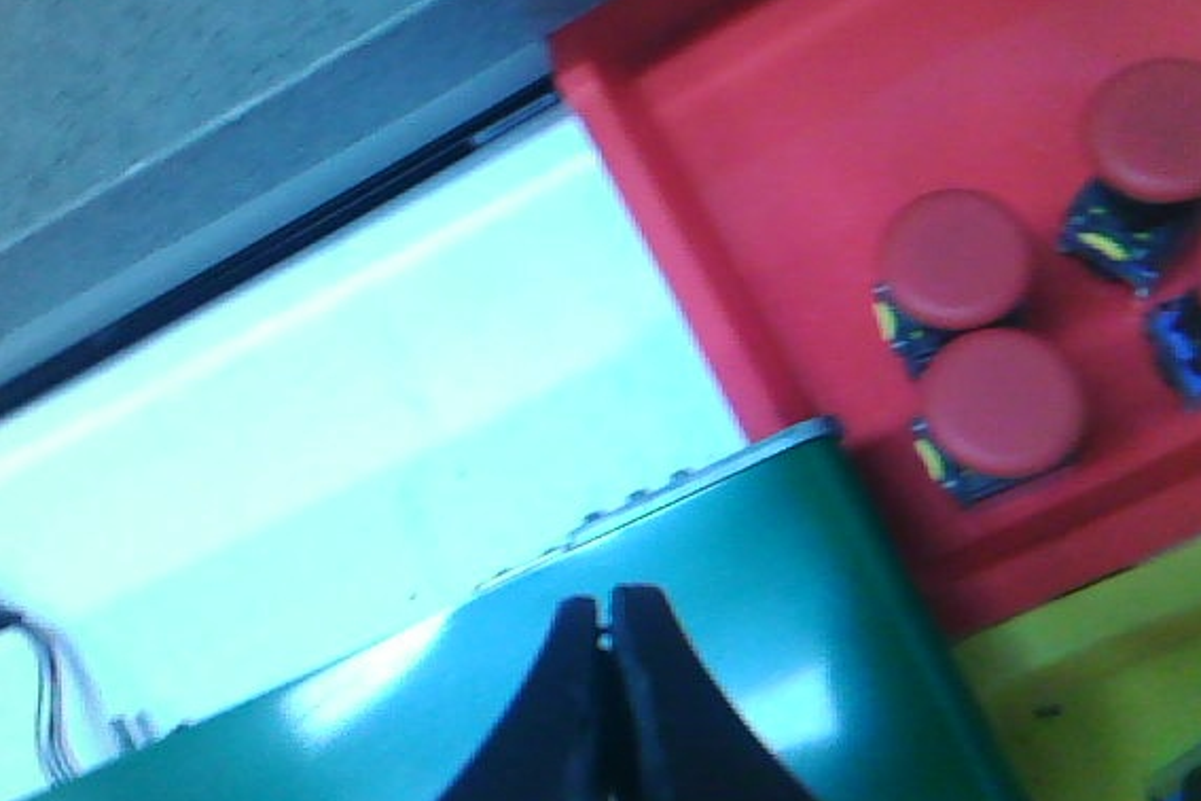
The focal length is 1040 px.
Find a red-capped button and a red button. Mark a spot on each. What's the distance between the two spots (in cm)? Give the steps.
Red-capped button: pixel (1005, 407), depth ≈ 25.5 cm
Red button: pixel (1170, 121), depth ≈ 26.1 cm
Difference in the image plane ≈ 8.3 cm
Depth difference = 26.1 - 25.5 = 0.6 cm
Total distance = √(difference in the image plane² + depth difference²) = √(8.3² + 0.6²) = 8.3 cm
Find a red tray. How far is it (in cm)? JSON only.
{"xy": [812, 75], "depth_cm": 37.6}
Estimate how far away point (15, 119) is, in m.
0.356
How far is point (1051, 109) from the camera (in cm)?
34.6
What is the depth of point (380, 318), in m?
0.409
